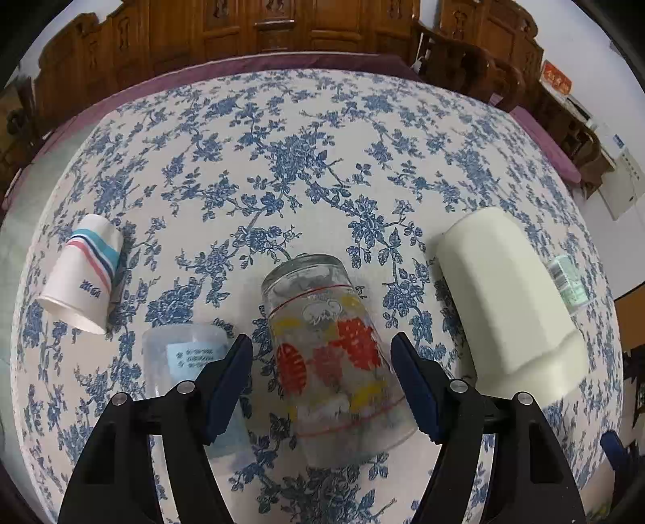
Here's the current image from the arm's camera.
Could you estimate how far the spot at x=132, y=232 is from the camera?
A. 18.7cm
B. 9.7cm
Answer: A
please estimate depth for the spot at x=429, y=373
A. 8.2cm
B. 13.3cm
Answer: A
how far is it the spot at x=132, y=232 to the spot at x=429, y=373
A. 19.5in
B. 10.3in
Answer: B
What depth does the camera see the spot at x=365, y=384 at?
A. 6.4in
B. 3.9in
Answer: B
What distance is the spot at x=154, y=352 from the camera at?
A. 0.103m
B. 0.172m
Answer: A
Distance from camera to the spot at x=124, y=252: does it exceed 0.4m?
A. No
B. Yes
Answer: A
